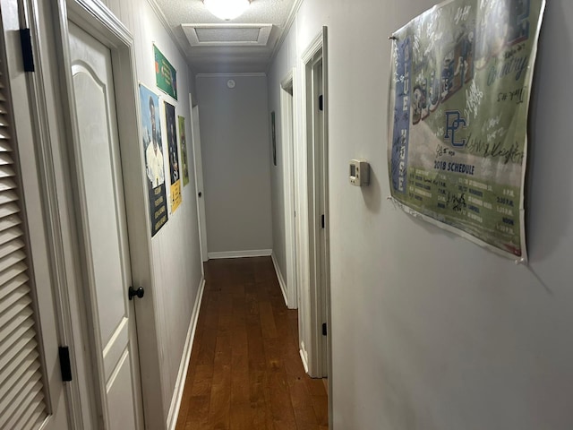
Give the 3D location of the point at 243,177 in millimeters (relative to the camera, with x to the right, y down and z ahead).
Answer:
(-559, -478, 5316)

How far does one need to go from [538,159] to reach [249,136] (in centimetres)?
477

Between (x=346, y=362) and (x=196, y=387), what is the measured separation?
1.30 m

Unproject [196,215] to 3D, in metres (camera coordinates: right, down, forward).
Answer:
(-0.93, 0.00, 4.27)

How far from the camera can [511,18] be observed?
635 mm

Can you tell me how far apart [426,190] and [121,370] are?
139 cm

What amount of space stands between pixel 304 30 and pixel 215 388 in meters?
2.26

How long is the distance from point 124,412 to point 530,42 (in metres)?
1.80

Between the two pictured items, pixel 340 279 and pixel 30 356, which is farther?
pixel 340 279

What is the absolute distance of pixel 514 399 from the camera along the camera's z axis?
0.70 metres

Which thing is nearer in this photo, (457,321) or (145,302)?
(457,321)

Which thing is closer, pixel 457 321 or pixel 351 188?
pixel 457 321

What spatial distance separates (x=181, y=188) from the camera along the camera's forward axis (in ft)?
10.4

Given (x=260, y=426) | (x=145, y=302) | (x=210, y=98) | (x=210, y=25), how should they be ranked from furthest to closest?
(x=210, y=98) → (x=210, y=25) → (x=260, y=426) → (x=145, y=302)

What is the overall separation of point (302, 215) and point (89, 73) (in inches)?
65.1

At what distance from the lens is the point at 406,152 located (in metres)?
1.04

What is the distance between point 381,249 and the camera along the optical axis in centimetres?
130

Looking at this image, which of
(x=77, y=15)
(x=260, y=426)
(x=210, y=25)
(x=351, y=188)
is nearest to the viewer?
(x=77, y=15)

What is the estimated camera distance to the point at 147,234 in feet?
6.06

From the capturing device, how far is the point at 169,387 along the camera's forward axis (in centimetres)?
226

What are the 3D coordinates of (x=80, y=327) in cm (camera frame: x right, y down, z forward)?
(-58, 31, 116)

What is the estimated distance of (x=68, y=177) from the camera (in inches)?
44.1

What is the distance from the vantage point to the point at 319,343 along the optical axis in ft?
8.93
